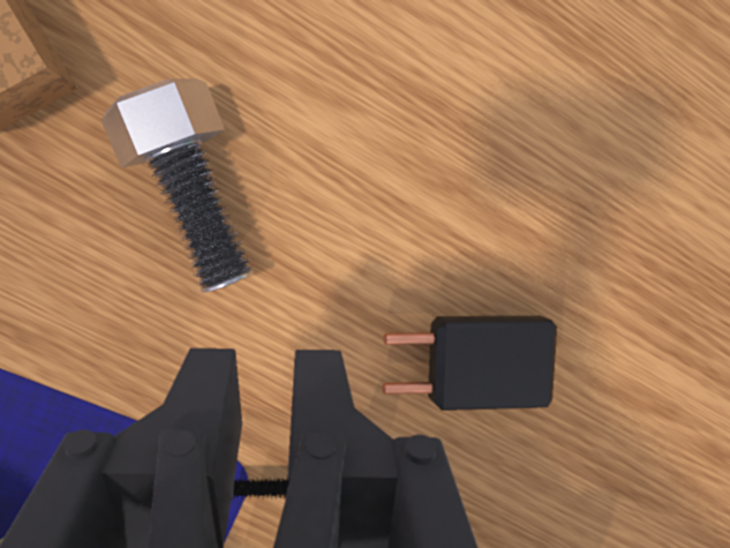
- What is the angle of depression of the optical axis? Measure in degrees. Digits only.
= 77
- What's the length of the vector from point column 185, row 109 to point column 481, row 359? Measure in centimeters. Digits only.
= 13.5
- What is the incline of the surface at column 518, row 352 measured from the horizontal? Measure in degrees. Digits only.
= 0
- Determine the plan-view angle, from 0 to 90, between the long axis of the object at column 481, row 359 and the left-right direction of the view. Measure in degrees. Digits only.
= 1
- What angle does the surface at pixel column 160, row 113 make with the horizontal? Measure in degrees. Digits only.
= 0
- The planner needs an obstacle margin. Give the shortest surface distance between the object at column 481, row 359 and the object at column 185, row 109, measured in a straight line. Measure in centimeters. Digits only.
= 5.5
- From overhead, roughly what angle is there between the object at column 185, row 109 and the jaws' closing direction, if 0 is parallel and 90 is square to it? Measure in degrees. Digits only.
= 68
